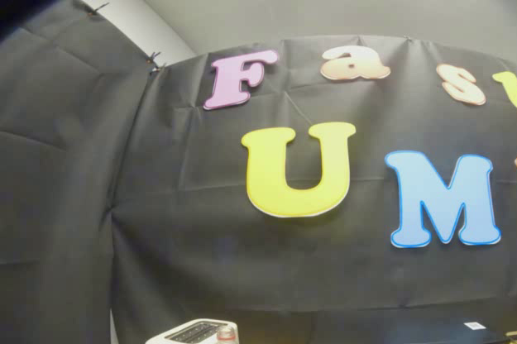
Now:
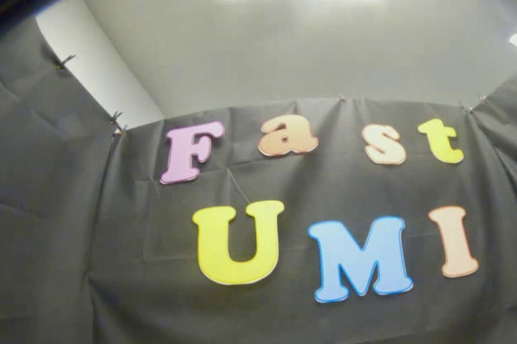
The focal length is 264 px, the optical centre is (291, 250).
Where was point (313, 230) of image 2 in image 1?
[390, 158]
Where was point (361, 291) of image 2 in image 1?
[444, 237]
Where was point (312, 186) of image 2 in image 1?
[386, 114]
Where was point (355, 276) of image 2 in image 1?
[439, 218]
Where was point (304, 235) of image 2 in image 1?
[380, 164]
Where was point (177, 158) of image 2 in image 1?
[224, 84]
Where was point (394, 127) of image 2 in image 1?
[469, 71]
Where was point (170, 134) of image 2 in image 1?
[216, 63]
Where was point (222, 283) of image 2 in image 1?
[277, 215]
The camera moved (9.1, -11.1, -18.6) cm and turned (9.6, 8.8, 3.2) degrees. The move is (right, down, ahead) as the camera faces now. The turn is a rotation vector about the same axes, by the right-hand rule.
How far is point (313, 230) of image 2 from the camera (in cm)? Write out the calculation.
In image 1: (390, 158)
Lens distortion: too large to triangulate
Estimated depth ≈ 99.2 cm
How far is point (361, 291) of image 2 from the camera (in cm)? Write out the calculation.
In image 1: (444, 237)
Lens distortion: too large to triangulate
Estimated depth ≈ 92.5 cm
